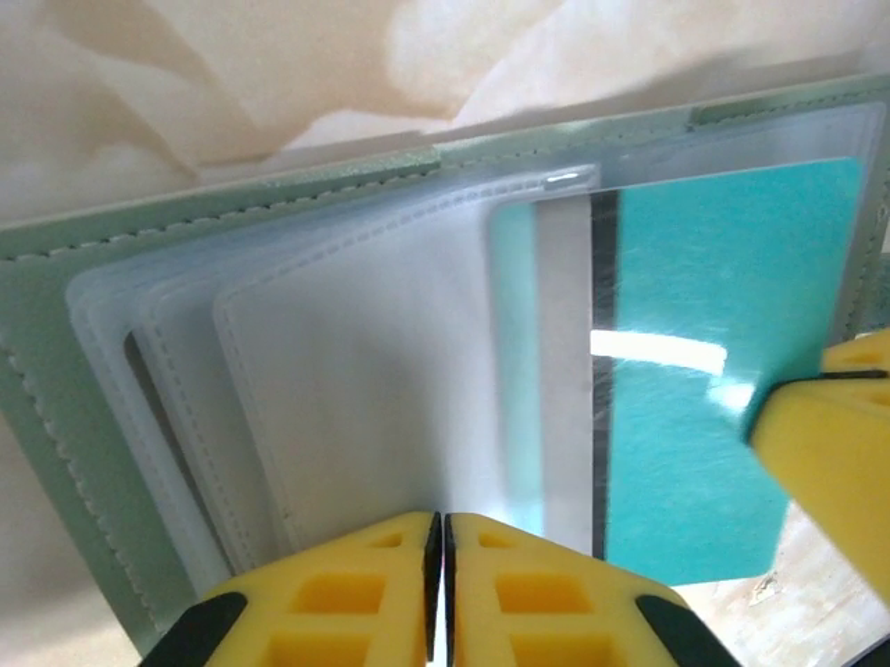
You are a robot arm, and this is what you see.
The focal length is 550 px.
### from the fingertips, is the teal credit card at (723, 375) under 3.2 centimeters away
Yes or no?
no

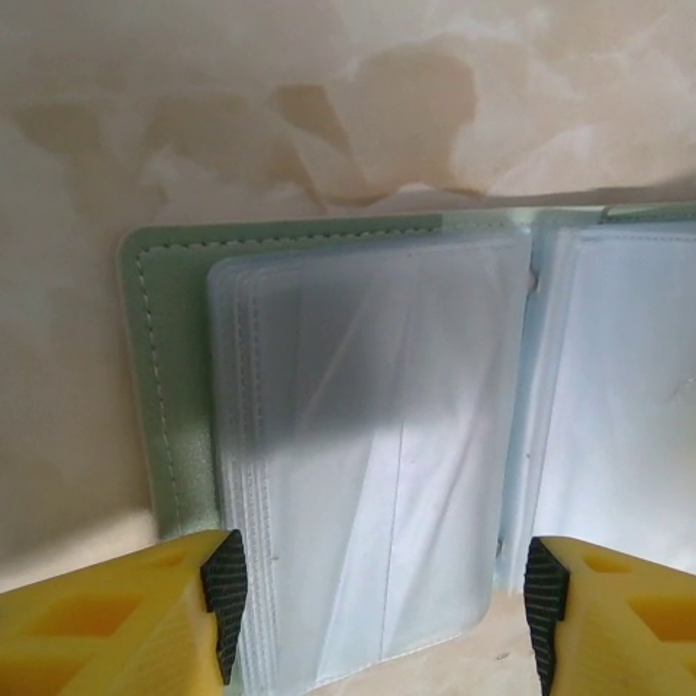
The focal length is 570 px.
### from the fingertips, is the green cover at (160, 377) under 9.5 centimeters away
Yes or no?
yes

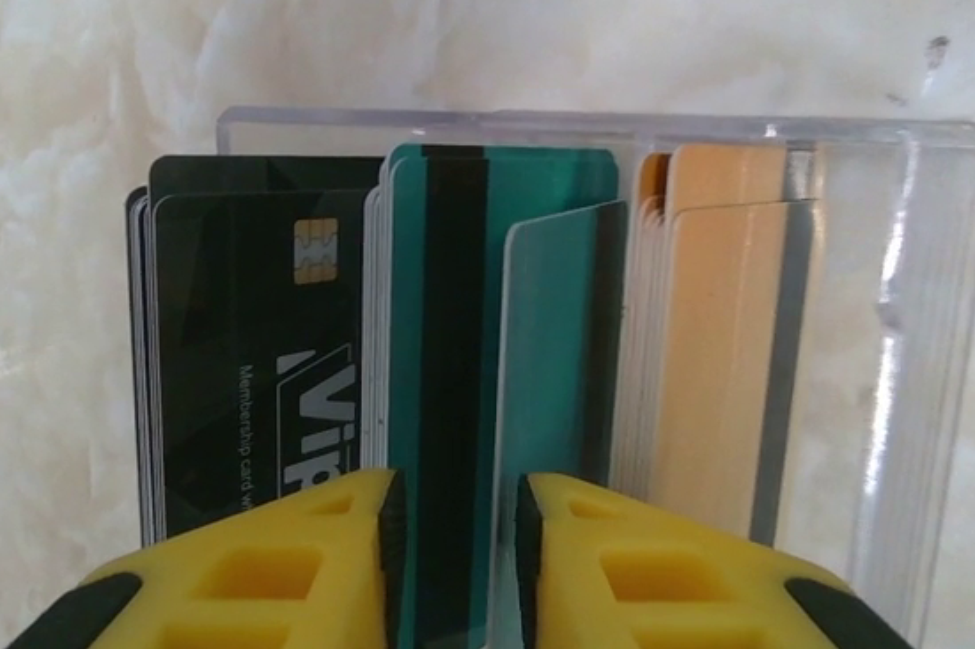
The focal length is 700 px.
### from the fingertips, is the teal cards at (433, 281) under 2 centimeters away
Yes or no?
no

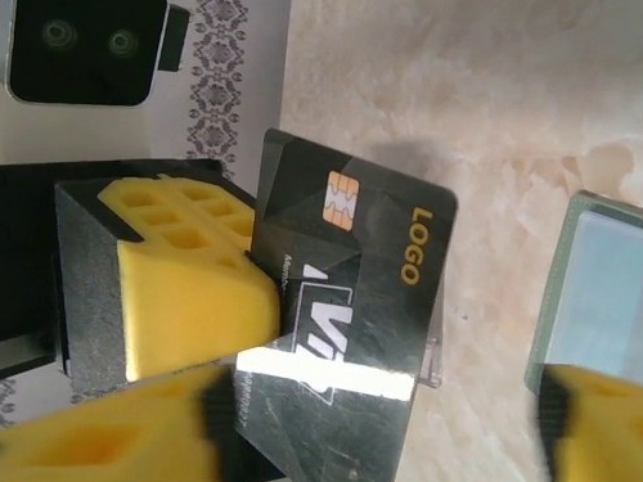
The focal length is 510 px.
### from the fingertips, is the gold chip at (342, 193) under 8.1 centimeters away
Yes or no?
yes

